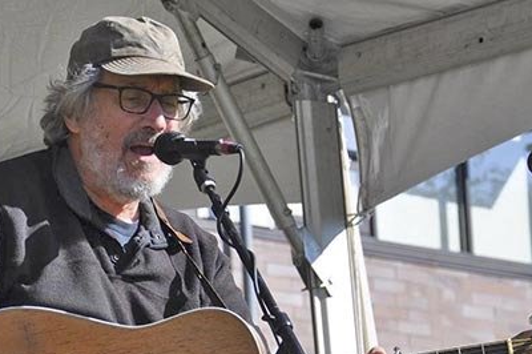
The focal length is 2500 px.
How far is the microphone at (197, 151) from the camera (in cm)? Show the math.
Edge pixels: (153, 149), (241, 149)
Physical size across the line of sight ≈ 19.6 cm
Size in the image = 241 - 153 = 88 px
Depth = focal length * physical size / size in the image = 2500 * 19.6 / 88 = 556.8 cm
